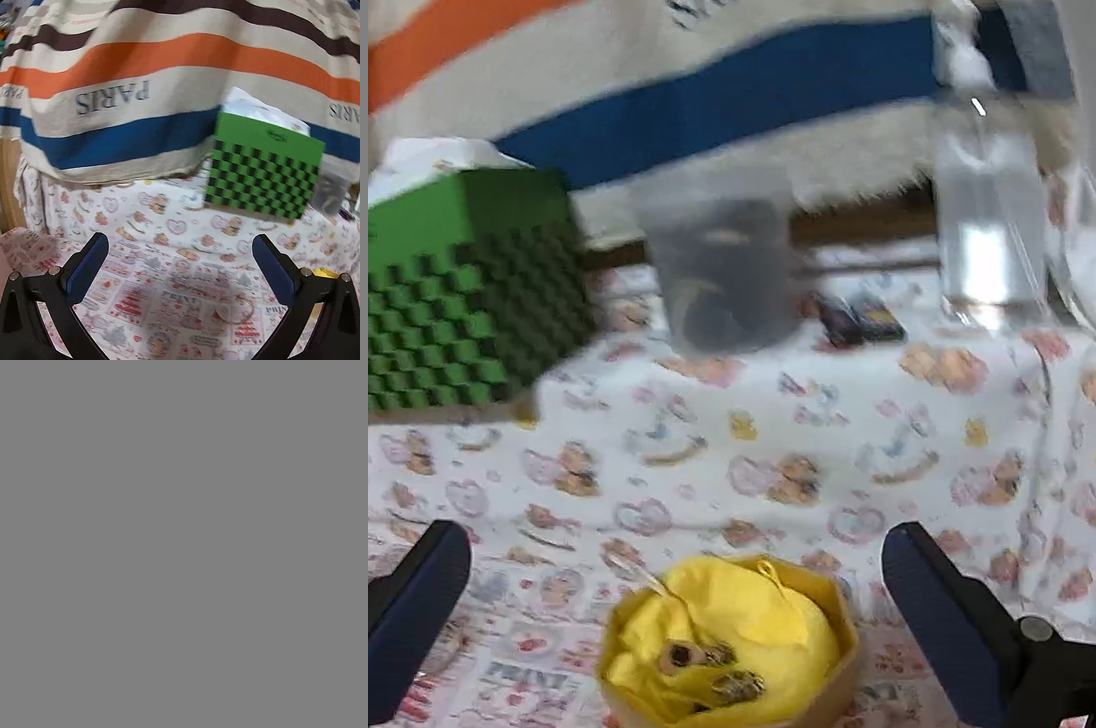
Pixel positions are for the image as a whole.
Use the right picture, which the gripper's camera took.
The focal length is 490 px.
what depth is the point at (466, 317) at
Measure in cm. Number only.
23.3

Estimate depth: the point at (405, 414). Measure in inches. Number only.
11.3

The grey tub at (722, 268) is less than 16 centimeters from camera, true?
No.

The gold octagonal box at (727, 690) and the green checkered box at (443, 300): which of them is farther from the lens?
green checkered box

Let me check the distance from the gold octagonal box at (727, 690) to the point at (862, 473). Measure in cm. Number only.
13.3

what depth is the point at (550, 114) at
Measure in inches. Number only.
11.8

